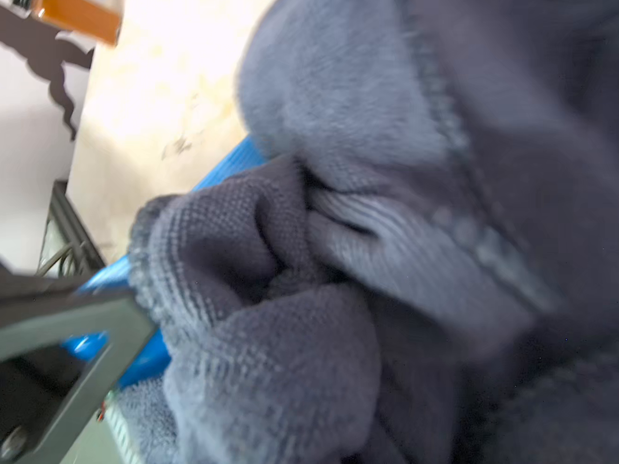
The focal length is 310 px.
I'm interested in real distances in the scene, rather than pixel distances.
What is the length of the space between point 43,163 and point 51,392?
55.6 cm

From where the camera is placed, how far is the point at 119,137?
1.209 feet

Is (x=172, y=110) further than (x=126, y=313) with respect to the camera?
Yes

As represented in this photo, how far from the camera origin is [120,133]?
36.6 centimetres

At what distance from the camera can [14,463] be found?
3.80 inches

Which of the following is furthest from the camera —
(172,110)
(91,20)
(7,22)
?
(7,22)

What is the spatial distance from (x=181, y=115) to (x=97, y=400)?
0.252 metres

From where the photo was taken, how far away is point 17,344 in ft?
0.280

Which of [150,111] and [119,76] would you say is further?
[119,76]

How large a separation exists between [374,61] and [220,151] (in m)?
0.217

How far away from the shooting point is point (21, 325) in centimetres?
8.5

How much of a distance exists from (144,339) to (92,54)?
1.877 feet

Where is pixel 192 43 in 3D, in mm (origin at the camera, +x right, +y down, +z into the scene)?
(-112, -169, 278)

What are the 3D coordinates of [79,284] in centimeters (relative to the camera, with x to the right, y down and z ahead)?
(-7.7, 1.6, 9.9)

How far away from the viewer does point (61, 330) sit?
0.089m

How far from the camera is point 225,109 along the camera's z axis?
25.0cm

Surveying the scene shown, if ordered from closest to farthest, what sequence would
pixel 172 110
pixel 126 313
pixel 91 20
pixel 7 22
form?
pixel 126 313, pixel 172 110, pixel 91 20, pixel 7 22

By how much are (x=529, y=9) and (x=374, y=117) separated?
118mm

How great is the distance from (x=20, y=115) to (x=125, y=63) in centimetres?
24.2

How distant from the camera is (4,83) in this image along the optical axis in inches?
16.16

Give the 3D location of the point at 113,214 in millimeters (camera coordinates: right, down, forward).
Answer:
(-248, -21, 372)

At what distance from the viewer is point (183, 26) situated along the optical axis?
288mm

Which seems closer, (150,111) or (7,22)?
(150,111)
